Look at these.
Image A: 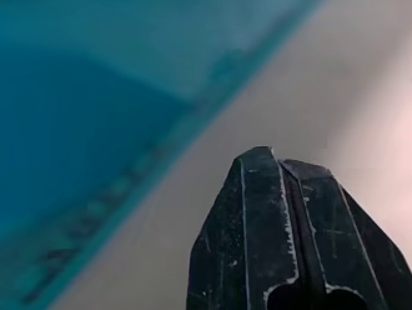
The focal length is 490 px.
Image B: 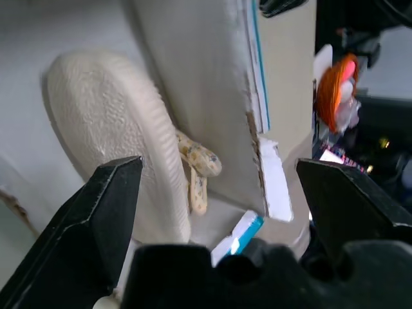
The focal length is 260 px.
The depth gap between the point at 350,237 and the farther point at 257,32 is 7.2 cm.
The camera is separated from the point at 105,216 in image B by 6.5 cm.
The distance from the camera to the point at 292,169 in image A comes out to 8.7 cm.
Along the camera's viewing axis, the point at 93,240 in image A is 11.2 cm out.
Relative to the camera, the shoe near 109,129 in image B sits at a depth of 14.0 cm.
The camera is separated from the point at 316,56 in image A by 15.0 cm.
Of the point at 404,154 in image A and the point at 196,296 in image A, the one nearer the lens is the point at 196,296 in image A.
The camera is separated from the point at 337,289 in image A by 6.3 cm.
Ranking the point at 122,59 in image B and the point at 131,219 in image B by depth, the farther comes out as the point at 122,59 in image B.
